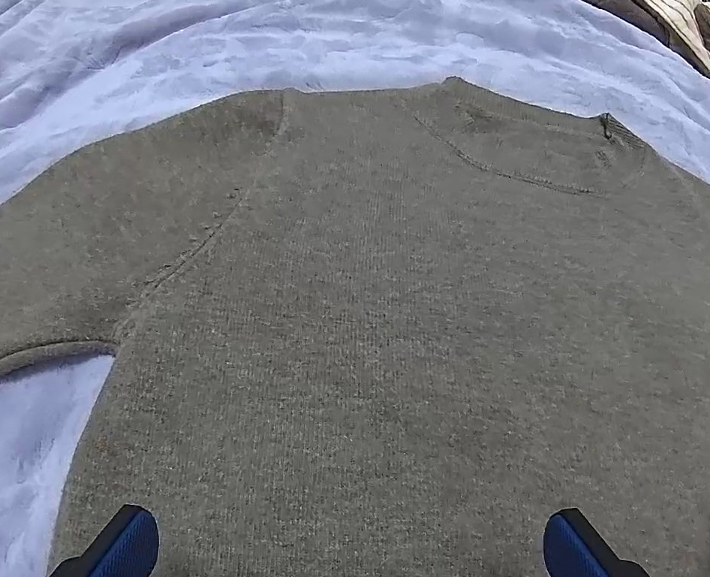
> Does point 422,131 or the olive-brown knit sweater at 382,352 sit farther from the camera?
Point 422,131.
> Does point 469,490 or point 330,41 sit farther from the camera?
Point 330,41.
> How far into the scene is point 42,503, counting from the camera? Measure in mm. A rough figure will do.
140 millimeters.
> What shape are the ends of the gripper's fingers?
Rounded at the tips
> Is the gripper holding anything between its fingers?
No, the gripper's fingers are apart with nothing held between them.
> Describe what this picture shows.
An olive-brown knit sweater is spread out on a pale lilac, soft-looking cover, with two blue and black gripper fingertips at the bottom edge.
